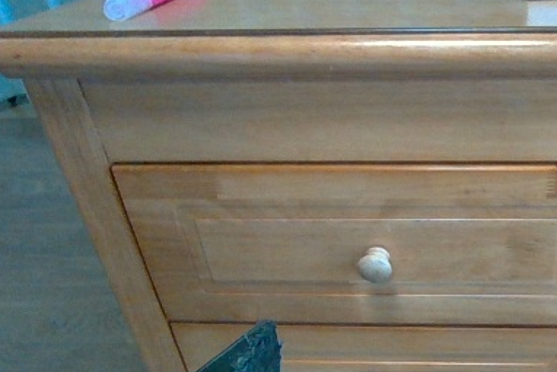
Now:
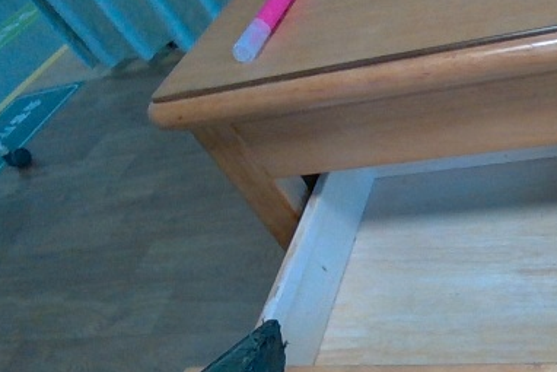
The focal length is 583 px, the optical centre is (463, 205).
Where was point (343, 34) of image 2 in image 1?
[231, 16]
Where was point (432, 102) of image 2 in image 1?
[311, 91]
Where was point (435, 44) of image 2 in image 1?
[326, 28]
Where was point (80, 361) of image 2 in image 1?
out of view
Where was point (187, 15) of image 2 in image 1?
hidden
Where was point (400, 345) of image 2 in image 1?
hidden
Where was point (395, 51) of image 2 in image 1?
[285, 28]
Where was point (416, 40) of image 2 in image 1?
[307, 24]
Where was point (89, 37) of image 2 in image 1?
out of view
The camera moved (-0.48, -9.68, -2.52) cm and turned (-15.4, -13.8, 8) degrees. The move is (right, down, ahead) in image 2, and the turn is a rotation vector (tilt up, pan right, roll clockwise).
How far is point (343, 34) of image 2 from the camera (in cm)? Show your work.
In image 1: (231, 16)
Lens distortion: small
With the camera's turn undone = (231, 16) rotated by (15.4, 13.8, -8) degrees = (328, -128)
Parallax in y = -128 - 34 = -162 px
Pixels from centre = -128 - 205 = -333 px
Depth = (focal length * move down - pixels from centre * move ahead) / parallax = (583 * (-9.68) - (-333) * (-2.52)) / (-162) = (-5643.44 - 839.16) / (-162) = -6482.6 / (-162) = 40.0 cm
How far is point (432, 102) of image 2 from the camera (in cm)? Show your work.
In image 1: (311, 91)
Lens distortion: small
With the camera's turn undone = (311, 91) rotated by (15.4, 13.8, -8) degrees = (422, -63)
Parallax in y = -63 - 102 = -165 px
Pixels from centre = -63 - 205 = -268 px
Depth = (focal length * move down - pixels from centre * move ahead) / parallax = (583 * (-9.68) - (-268) * (-2.52)) / (-165) = (-5643.44 - 675.36) / (-165) = -6318.8 / (-165) = 38.3 cm
